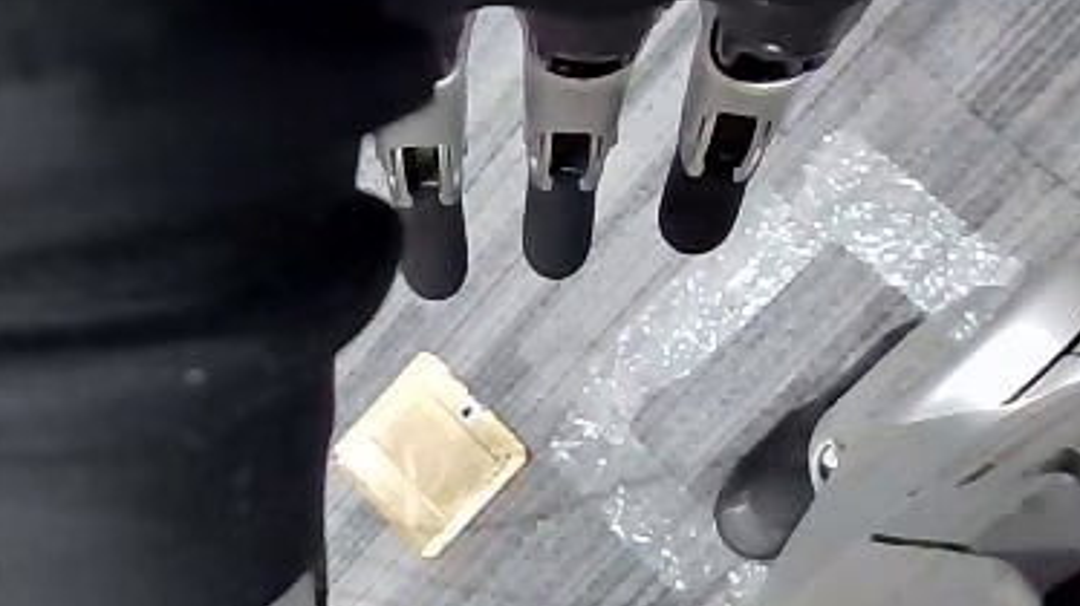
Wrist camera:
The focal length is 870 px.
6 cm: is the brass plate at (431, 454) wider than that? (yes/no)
Yes

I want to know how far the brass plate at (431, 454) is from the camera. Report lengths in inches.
~23.5 in

